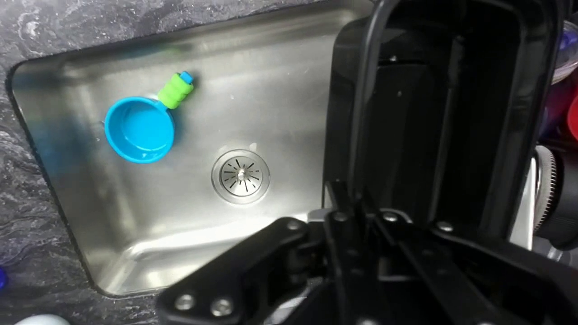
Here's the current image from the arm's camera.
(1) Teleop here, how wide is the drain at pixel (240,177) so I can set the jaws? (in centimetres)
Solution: 11.4 cm
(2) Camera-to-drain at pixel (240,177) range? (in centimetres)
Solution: 66.1 cm
